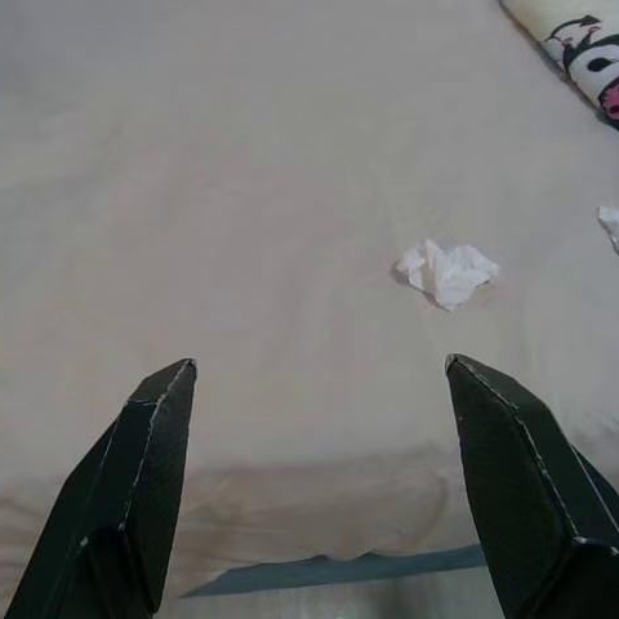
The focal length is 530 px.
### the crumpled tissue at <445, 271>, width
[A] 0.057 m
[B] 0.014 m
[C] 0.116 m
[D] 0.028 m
A

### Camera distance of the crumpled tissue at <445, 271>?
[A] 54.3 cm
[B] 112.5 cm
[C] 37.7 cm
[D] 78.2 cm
C

